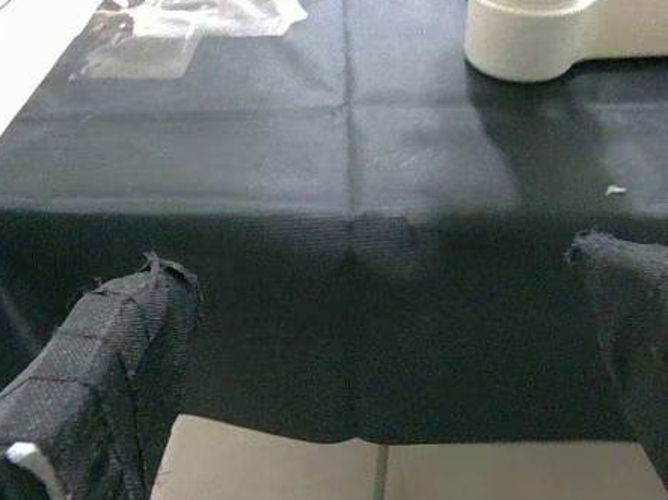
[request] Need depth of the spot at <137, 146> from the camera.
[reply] Roughly 0.275 m.
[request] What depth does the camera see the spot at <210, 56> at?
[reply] Its depth is about 0.332 m.
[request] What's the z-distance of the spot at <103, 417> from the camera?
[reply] The spot at <103, 417> sits about 0.070 m away.
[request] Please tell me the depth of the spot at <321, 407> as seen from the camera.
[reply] About 0.284 m from the camera.
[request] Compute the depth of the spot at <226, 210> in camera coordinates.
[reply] Roughly 0.242 m.
